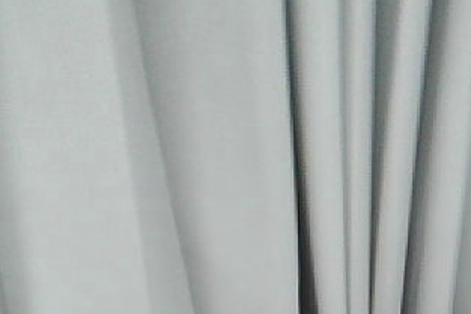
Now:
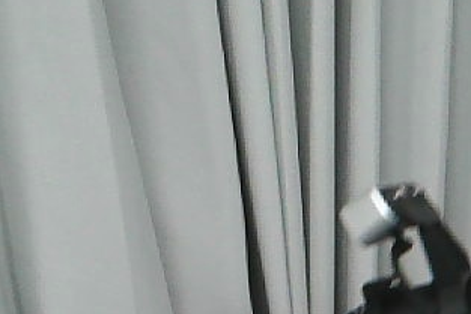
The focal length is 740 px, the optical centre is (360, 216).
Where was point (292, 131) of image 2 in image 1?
[366, 130]
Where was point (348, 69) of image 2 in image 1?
[442, 48]
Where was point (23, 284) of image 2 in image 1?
out of view
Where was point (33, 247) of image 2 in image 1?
[26, 288]
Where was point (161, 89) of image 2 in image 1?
[201, 77]
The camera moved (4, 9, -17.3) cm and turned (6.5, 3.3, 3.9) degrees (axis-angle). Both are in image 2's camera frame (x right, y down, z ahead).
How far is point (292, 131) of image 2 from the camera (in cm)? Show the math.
Match in image 1: (366, 130)
Lens distortion: small
Corrected for the turn = (366, 130) rotated by (-6.5, -3.3, -3.9) degrees = (320, 215)
Shift in y = 215 - 131 = 84 px
Pixels from centre = 215 - 216 = -1 px
Depth = (focal length · move down - pixels from centre · move ahead) / shift = (740 · 9 - (-1) · (-17.3)) / 84 = (6660 - 17.3) / 84 = 6642.7 / 84 = 79.1 cm
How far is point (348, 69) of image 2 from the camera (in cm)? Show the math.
Match in image 1: (442, 48)
Lens distortion: small
Corrected for the turn = (442, 48) rotated by (-6.5, -3.3, -3.9) degrees = (389, 131)
Shift in y = 131 - 69 = 62 px
Pixels from centre = 131 - 216 = -85 px
Depth = (focal length · move down - pixels from centre · move ahead) / shift = (740 · 9 - (-85) · (-17.3)) / 62 = (6660 - 1470.5) / 62 = 5189.5 / 62 = 83.7 cm
